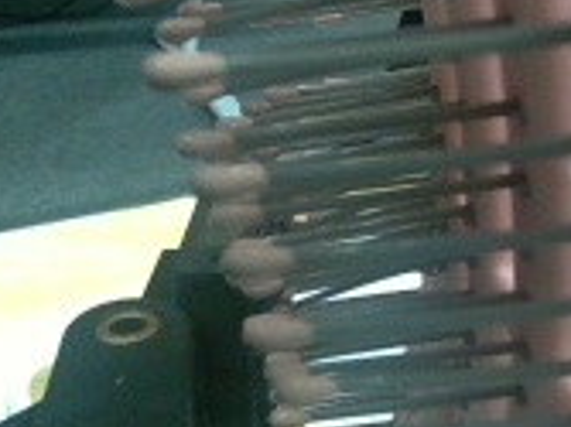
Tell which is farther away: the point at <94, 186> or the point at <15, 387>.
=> point at <94, 186>
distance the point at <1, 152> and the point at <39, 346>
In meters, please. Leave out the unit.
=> 1.202
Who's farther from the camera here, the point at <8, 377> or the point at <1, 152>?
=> point at <1, 152>
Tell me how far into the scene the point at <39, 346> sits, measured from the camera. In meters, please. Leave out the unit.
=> 0.379
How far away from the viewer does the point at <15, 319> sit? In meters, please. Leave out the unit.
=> 0.399
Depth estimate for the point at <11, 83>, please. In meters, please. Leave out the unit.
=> 1.677
